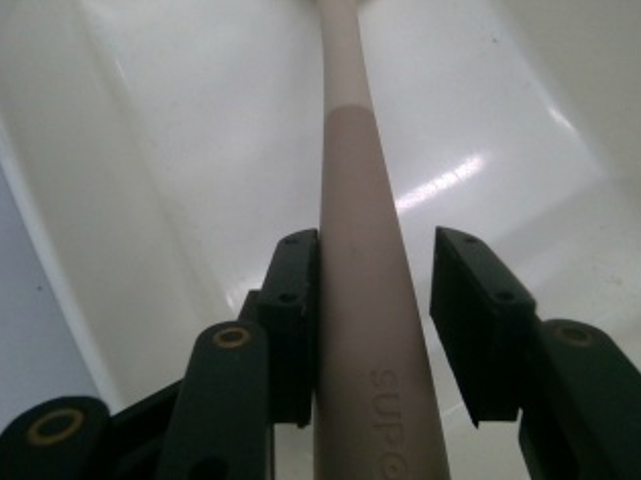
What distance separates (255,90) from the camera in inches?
7.63

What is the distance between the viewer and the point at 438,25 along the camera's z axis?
0.687 ft

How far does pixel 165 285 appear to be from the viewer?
16.1cm

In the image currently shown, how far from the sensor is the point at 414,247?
180 mm

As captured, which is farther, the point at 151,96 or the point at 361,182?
the point at 151,96

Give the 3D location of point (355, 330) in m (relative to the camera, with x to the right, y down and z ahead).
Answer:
(0.006, 0.015, 0.072)

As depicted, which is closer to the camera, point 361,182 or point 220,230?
point 361,182

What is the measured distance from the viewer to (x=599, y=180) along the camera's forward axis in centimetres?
19.3

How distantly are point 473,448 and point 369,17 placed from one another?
192 millimetres

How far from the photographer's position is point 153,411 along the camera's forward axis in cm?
6.5

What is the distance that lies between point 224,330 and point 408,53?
17.9 centimetres

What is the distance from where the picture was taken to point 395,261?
83 millimetres

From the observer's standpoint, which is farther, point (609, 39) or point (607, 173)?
point (607, 173)

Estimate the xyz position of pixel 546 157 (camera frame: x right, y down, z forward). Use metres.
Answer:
(0.102, -0.037, 0.195)

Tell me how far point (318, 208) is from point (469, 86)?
9.3cm

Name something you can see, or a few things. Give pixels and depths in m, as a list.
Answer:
- beige spoon (359, 249): 0.084 m

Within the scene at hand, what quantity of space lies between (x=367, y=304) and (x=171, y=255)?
0.370 ft

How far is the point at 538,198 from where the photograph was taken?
190 millimetres
